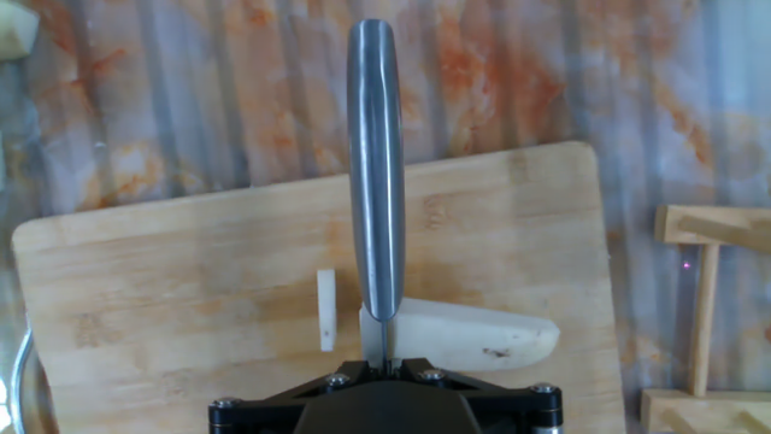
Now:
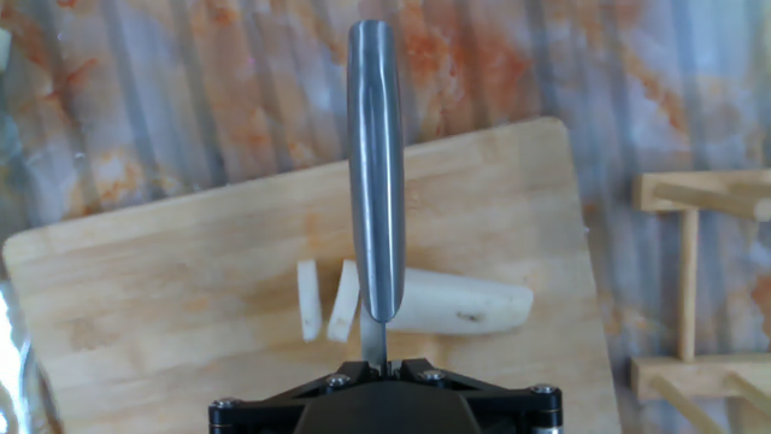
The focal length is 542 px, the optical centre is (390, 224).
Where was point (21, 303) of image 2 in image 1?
[24, 293]
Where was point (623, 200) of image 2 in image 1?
[645, 231]
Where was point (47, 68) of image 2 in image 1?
[73, 54]
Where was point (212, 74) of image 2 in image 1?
[243, 74]
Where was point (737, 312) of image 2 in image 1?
[750, 350]
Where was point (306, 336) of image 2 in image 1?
[324, 348]
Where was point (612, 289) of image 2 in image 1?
[629, 319]
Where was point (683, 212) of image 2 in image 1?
[704, 246]
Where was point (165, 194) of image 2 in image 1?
[185, 192]
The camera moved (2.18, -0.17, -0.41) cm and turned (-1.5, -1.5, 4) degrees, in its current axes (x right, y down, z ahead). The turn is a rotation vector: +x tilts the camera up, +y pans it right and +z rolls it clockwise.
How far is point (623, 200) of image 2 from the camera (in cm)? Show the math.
Same point in image 1: (645, 231)
Lens distortion: small
Without the rotation = (645, 231) rotated by (1.5, 1.5, -4) degrees = (662, 198)
Shift in x = 662 - 623 = 39 px
Pixels from centre = 662 - 390 = 272 px
Depth = (focal length * move right - pixels from centre * move ahead) / shift = (542 * 2.18 - 272 * (-0.41)) / 39 = (1181.56 - (-111.52)) / 39 = 1293.08 / 39 = 33.2 cm
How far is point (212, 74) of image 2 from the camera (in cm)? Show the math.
Same point in image 1: (243, 74)
Lens distortion: small
Without the rotation = (243, 74) rotated by (1.5, 1.5, -4) degrees = (247, 70)
Shift in x = 247 - 212 = 35 px
Pixels from centre = 247 - 390 = -143 px
Depth = (focal length * move right - pixels from centre * move ahead) / shift = (542 * 2.18 - (-143) * (-0.41)) / 35 = (1181.56 - 58.63) / 35 = 1122.93 / 35 = 32.1 cm
